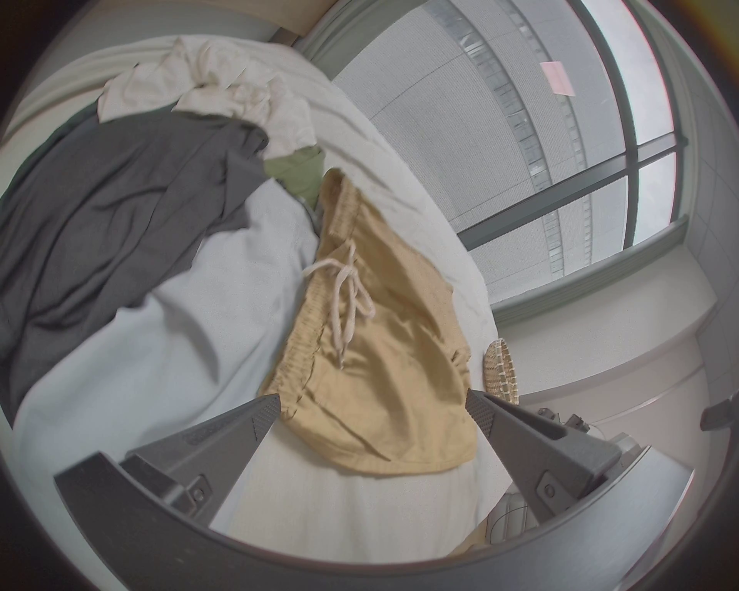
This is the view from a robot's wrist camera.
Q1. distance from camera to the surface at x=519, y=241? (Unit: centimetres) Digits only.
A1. 136.7

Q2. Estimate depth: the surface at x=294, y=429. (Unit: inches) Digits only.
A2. 5.1

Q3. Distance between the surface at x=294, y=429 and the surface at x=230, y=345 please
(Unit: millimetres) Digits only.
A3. 81

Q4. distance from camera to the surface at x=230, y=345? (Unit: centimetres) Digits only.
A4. 10.2

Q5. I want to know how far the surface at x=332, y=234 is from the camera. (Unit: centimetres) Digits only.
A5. 21.5

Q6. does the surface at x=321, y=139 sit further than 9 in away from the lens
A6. yes

